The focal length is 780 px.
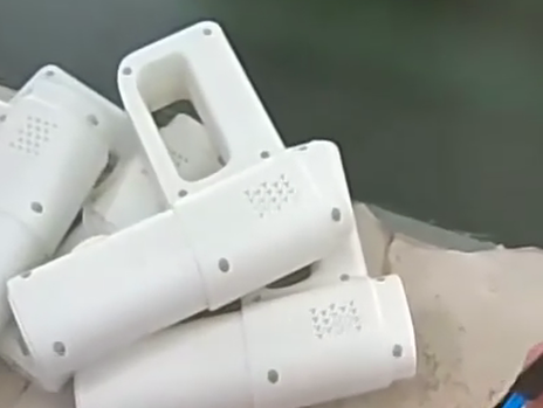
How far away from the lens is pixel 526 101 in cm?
87.8

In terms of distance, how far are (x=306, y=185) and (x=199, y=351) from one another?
0.118 metres

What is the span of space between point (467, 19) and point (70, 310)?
60.1cm

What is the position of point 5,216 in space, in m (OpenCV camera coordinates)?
(-0.164, 0.008, 0.476)

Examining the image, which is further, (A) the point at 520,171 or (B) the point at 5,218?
(A) the point at 520,171

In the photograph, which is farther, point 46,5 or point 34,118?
point 46,5

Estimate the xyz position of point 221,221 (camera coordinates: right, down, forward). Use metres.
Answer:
(-0.029, 0.010, 0.460)

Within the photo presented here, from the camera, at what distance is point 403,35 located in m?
0.871

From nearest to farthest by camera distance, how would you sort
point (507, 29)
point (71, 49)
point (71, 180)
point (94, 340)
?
point (94, 340) → point (71, 180) → point (71, 49) → point (507, 29)

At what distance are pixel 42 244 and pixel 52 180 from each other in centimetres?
4.1

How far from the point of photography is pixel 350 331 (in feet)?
1.528

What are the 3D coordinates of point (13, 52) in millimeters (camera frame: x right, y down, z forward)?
(-248, -146, 756)

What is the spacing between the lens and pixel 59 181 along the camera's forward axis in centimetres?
49.6

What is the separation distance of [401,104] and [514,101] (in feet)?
0.402

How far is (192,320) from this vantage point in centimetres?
47.4

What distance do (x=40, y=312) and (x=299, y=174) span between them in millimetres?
173

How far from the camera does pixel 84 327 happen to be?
433 millimetres

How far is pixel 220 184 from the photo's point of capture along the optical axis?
48.5 cm

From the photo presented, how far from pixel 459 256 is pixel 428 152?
350mm

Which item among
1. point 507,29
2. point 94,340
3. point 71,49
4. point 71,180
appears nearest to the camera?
point 94,340

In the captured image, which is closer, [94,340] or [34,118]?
[94,340]

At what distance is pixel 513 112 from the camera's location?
0.882 metres

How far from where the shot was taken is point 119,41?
80.3 cm
